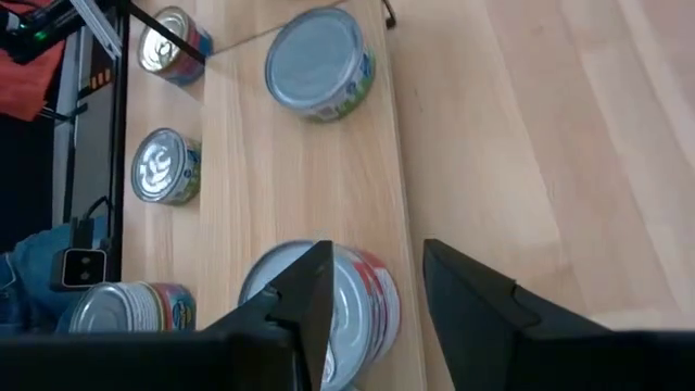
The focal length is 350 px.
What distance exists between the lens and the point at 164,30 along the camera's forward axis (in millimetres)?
369

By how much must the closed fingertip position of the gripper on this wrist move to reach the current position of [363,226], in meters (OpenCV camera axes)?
(0.004, 0.004, 0.156)

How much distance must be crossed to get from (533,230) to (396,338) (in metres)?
0.126

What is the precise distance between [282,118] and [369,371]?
215mm

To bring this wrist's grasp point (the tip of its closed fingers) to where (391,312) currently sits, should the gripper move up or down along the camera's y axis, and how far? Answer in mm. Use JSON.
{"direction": "down", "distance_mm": 53}

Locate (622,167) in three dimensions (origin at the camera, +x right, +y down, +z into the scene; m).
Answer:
(0.193, -0.019, 0.243)

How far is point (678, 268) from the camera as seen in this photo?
0.722ft

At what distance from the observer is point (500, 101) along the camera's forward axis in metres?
0.288

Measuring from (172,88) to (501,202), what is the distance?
1.408 ft

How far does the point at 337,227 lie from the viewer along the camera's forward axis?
274mm

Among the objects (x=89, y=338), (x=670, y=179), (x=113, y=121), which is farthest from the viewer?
(x=113, y=121)

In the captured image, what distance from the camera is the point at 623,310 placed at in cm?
22.7

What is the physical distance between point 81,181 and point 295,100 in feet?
8.142

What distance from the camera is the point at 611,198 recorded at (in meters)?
0.242

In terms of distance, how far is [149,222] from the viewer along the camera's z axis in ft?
1.429

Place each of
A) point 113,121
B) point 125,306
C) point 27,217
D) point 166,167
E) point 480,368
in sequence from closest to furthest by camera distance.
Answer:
point 480,368, point 125,306, point 166,167, point 113,121, point 27,217

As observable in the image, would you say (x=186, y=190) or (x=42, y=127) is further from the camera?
(x=42, y=127)

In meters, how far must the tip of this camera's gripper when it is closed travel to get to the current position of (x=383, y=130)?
0.178

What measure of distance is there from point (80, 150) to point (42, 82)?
1.480ft

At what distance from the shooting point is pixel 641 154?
0.240 meters

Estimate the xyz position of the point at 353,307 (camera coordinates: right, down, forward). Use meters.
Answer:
(0.005, 0.060, 0.190)

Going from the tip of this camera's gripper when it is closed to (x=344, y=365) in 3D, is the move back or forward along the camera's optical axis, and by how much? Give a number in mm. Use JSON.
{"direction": "forward", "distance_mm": 78}

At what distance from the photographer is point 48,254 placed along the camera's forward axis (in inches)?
24.76

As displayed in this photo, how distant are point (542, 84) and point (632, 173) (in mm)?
91

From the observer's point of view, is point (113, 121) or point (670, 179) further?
point (113, 121)

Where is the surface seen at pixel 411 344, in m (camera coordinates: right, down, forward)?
(0.045, 0.100, 0.236)
